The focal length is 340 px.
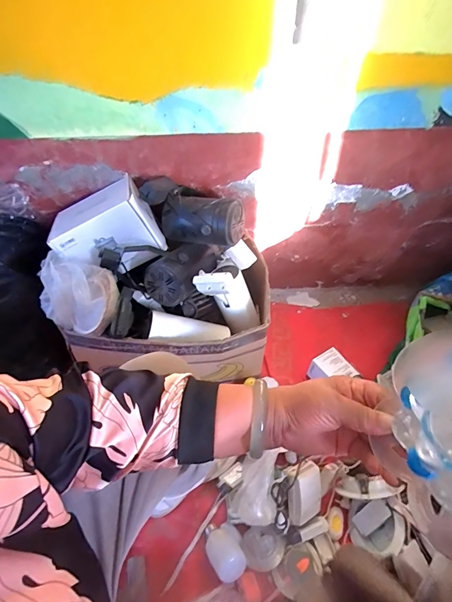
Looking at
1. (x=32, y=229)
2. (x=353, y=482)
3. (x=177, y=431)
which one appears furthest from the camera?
(x=32, y=229)

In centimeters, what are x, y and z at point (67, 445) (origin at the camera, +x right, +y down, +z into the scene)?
(-13.4, 12.2, 29.2)

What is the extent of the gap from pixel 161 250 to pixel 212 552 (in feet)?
1.98

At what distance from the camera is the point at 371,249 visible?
0.99m

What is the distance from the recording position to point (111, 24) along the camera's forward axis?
1.712ft

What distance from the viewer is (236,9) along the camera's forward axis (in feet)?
2.72

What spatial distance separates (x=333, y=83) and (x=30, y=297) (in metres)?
0.78

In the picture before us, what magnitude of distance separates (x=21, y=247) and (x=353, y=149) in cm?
77.7

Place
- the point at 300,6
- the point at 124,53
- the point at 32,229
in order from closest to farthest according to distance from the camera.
the point at 300,6
the point at 124,53
the point at 32,229

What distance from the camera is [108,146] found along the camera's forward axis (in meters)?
0.71

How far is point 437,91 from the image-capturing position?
2.139 ft

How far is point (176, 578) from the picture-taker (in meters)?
0.68

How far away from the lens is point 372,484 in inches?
27.04

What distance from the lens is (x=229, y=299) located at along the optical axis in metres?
0.76

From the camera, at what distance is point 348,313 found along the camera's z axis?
3.550ft

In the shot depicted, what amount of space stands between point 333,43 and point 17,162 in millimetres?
670

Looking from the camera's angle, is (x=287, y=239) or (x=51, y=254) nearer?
(x=51, y=254)

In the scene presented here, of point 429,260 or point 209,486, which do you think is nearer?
point 209,486

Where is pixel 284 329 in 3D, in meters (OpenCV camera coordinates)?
(0.175, 0.086, 1.033)

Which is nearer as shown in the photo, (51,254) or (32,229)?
(51,254)

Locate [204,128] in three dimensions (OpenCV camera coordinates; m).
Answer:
(-0.043, -0.346, 0.686)

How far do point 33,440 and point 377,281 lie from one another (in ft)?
3.46

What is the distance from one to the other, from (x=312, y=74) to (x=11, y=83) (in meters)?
0.54
